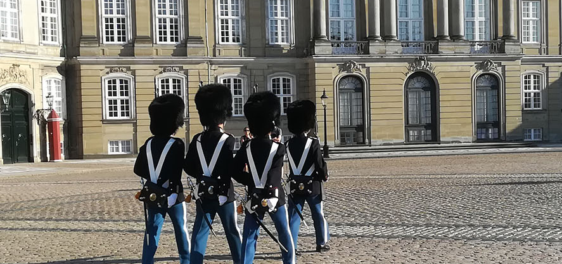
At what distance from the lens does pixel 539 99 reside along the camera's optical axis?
1945 inches

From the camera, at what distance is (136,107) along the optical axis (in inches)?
1741

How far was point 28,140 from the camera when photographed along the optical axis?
4124 cm

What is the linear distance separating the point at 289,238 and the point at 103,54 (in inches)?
1352

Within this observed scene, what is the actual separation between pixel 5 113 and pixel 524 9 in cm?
2611

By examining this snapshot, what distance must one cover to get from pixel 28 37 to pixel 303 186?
3233cm

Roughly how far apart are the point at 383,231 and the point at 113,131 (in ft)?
101

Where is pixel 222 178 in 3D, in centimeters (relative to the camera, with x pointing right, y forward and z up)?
(-61, 1014, -49)

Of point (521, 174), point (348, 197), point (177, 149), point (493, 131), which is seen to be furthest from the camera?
point (493, 131)

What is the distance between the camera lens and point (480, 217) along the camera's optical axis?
15.9m

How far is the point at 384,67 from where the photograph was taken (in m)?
46.2

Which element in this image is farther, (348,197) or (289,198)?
(348,197)

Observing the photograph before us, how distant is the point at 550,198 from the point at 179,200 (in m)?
10.6

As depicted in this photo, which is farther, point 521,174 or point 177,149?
point 521,174

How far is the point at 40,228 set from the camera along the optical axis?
1568cm

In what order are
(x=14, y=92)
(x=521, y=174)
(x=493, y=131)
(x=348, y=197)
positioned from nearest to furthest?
(x=348, y=197) → (x=521, y=174) → (x=14, y=92) → (x=493, y=131)

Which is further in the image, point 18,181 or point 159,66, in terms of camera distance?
point 159,66

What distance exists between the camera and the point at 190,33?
1748 inches

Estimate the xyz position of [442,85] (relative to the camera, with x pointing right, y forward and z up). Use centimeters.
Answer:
(782, 4674, 223)

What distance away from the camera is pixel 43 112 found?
1637 inches

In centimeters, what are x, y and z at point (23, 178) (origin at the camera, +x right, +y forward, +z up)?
(-801, 3006, -144)

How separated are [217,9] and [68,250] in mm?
32858

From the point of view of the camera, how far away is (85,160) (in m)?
41.9
